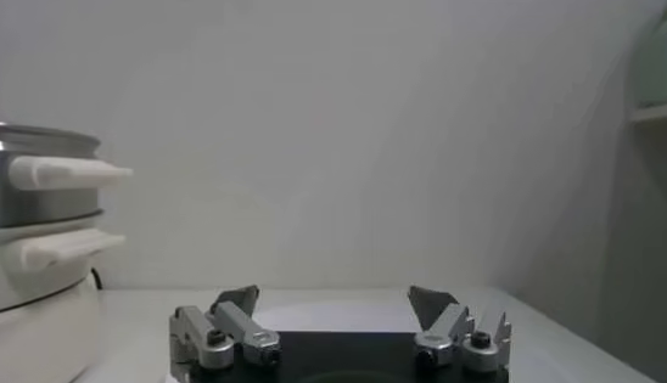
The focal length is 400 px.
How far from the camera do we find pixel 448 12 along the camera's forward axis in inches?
25.41

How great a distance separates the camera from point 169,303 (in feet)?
1.87

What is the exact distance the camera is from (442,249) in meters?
0.68

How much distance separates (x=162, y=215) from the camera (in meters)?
0.63

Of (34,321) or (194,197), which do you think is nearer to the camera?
(34,321)

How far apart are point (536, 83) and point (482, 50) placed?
0.345 ft

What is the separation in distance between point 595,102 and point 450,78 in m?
0.25

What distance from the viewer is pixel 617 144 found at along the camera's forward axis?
69.0 cm

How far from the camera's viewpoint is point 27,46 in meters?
0.61

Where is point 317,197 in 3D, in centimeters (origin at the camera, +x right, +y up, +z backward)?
(-2.8, -1.0, -65.0)

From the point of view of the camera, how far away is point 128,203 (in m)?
0.63

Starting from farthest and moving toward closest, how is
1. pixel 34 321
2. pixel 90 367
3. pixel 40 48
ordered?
pixel 40 48
pixel 90 367
pixel 34 321

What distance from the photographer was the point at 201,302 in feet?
1.89

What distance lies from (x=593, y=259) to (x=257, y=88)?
640 millimetres

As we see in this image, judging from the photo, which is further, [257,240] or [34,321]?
[257,240]

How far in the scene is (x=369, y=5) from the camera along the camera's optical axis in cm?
63.4

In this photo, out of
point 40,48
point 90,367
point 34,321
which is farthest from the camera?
point 40,48

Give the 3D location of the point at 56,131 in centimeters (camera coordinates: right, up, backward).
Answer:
(-21.7, 4.7, -30.1)

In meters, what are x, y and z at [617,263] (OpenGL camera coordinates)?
(0.493, -0.125, -0.706)

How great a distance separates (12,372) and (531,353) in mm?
413

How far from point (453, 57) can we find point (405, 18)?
0.10 metres

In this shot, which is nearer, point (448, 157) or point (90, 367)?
point (90, 367)

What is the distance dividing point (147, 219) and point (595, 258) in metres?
0.76
